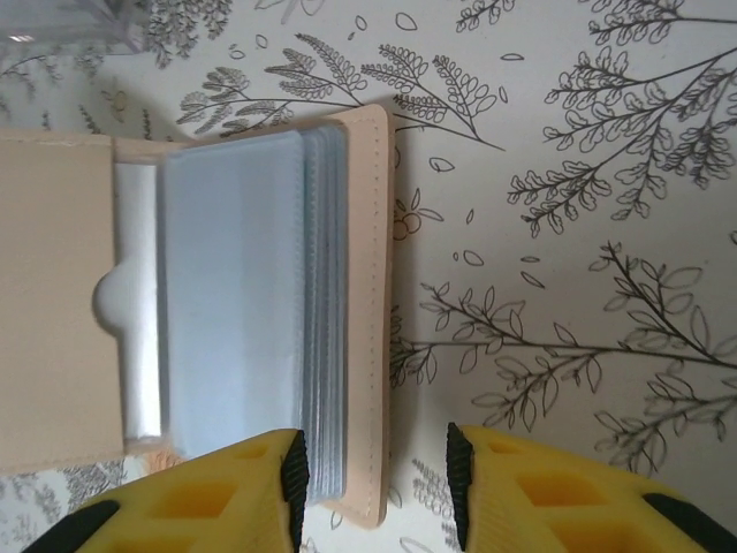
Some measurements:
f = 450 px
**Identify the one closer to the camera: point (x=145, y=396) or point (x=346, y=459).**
Point (x=346, y=459) is the nearer one.

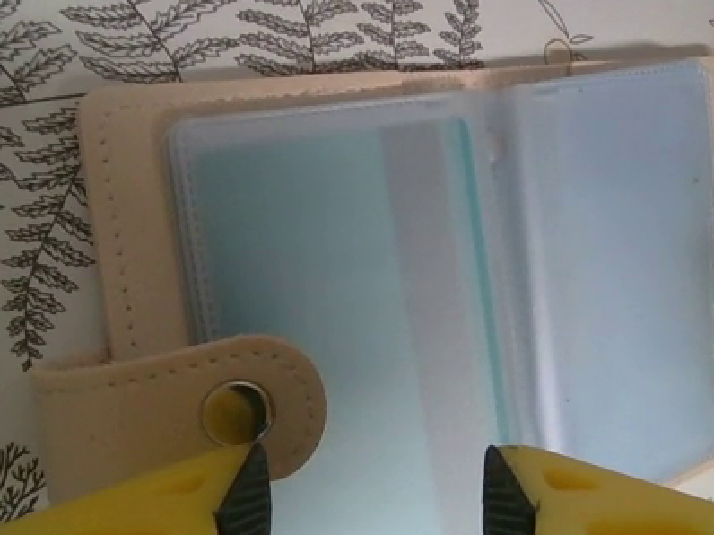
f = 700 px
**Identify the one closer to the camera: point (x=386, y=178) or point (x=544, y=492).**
Point (x=544, y=492) is the nearer one.

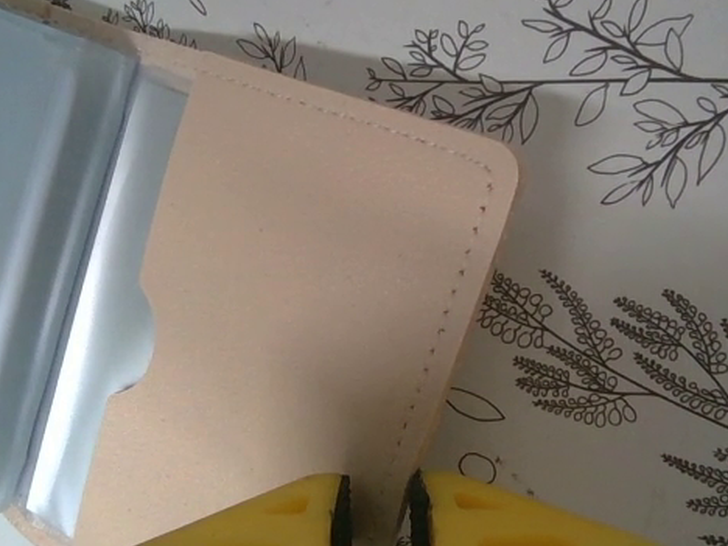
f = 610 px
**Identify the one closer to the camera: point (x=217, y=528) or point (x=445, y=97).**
Point (x=217, y=528) is the nearer one.

